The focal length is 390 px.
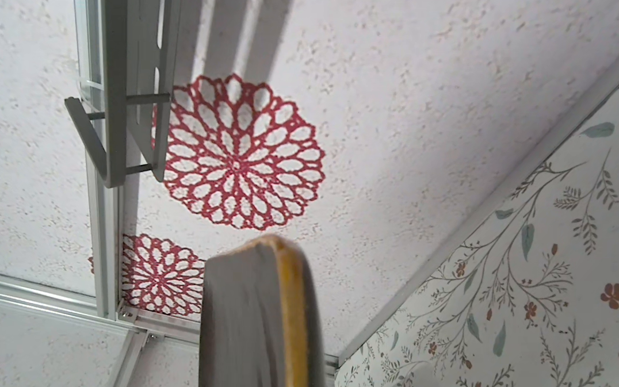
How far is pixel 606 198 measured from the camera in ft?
0.962

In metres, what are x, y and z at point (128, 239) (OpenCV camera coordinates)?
(-0.263, 0.065, 0.561)

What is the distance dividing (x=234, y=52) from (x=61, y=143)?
23.9 centimetres

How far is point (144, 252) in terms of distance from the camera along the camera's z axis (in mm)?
580

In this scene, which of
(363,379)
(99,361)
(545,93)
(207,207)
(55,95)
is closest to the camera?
(545,93)

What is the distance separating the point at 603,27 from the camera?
34.3cm

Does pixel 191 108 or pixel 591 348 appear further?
pixel 191 108

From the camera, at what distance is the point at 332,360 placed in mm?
744

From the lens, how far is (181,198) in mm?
505

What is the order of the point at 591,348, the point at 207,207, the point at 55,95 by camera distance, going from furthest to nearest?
the point at 207,207 > the point at 55,95 > the point at 591,348

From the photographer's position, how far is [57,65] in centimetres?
39.4

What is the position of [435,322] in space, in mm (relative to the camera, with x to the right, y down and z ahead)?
(150, 145, 447)

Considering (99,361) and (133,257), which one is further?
(99,361)

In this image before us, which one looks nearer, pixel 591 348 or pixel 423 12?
pixel 591 348

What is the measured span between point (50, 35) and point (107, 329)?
47.1 cm

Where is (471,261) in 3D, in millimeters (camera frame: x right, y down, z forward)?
(178, 71, 420)

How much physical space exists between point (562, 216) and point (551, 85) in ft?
0.413

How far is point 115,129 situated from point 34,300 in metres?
0.532

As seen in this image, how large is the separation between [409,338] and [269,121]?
1.012ft

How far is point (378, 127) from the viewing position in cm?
42.2

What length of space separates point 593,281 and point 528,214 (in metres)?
0.093

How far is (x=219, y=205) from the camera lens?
510 mm

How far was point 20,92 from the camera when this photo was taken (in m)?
0.416
